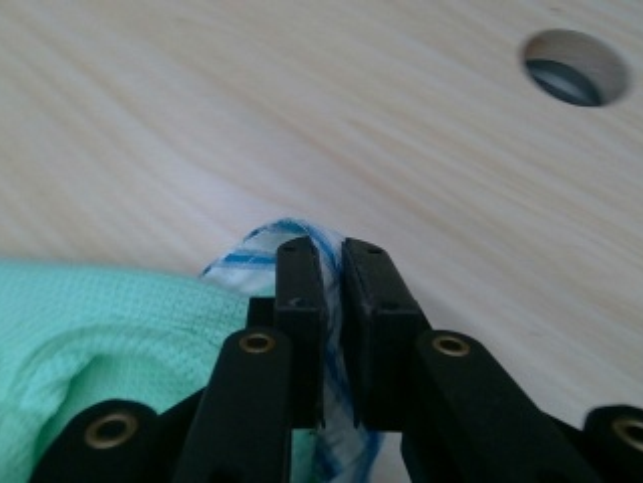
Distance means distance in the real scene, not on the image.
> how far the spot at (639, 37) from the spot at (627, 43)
0.8 cm
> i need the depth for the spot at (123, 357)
11.1 cm
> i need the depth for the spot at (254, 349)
6.8 cm
